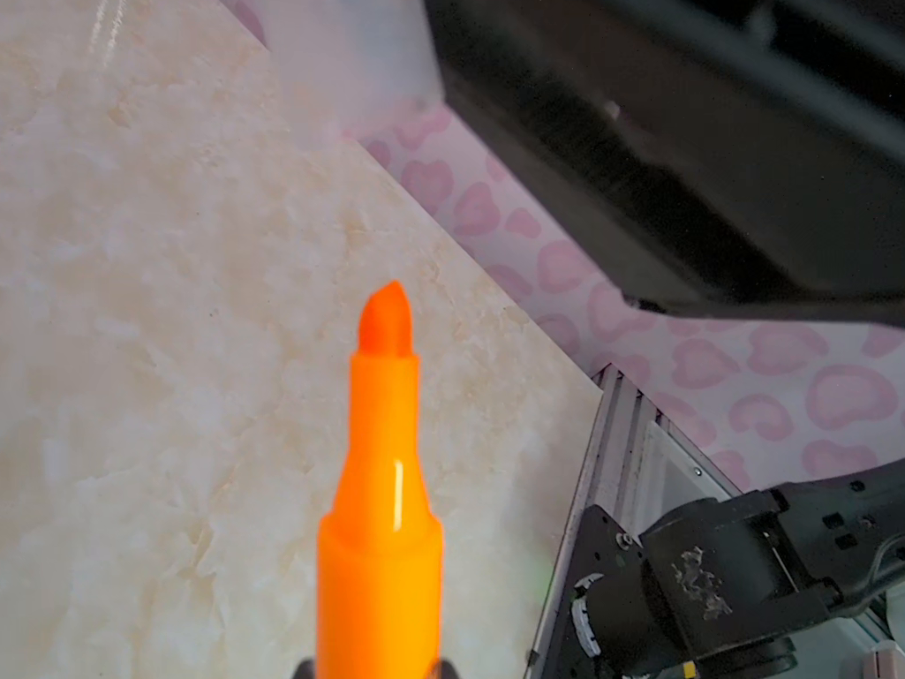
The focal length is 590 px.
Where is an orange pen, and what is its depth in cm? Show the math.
Location: (402, 645)
Endpoints: (318, 582), (441, 585)
Apparent span = sqrt((441 - 318)^2 + (585 - 582)^2) = 123 px
Actual span ≈ 1.4 cm
Distance = focal length * actual span / apparent span = 590 * 1.4 / 123 = 6.7 cm
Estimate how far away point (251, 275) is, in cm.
43.8
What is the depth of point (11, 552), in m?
0.264
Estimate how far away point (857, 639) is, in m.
0.616
